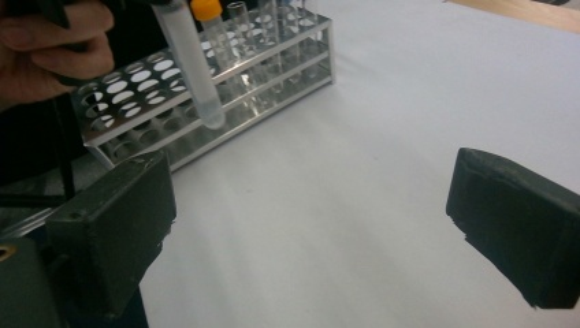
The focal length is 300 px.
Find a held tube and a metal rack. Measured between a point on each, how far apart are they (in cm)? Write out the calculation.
Held tube: at (192, 64), depth ~ 14.3 cm
Metal rack: at (237, 70), depth ~ 26.2 cm
Offset across the image ~ 3.5 cm
Depth offset = 26.2 - 14.3 = 11.9 cm
Total distance = sqrt(offset across the image**2 + depth offset**2) = sqrt(3.5**2 + 11.9**2) = 12.4 cm
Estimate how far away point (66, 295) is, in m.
0.059
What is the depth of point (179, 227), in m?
0.245
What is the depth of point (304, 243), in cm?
21.7
